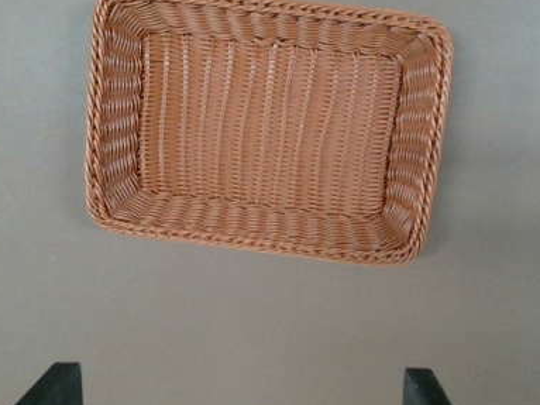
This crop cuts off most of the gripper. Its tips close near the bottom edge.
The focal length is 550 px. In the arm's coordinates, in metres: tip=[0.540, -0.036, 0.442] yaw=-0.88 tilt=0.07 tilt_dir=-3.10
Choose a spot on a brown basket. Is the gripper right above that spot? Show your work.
Brown basket: pixel (260, 122)
Going straight down, the gripper lands at: (284, 191)
Gap right in the picture ≈ -0.024 m
Gap up in the picture ≈ 0.076 m
Picture right, in the arm's axes = (cos(yaw), sin(yaw)) = (cos(-0.88), sin(-0.88)) = (0.637, -0.771)
Picture up, in the arm's axes = (-sin(yaw), cos(yaw)) = (0.771, 0.637)
Move = gap right × picture right + gap up × picture up = -0.024 × (0.637, -0.771) + 0.076 × (0.771, 0.637) = (0.043, 0.067) m
Target = tip + move = (0.540, -0.036) + (0.043, 0.067) = (0.583, 0.031) m
Distance to move = √(0.043² + 0.067²) = 0.080 m
Lined up (within 0.02 m)? 0.080 ≥ 0.02, so no
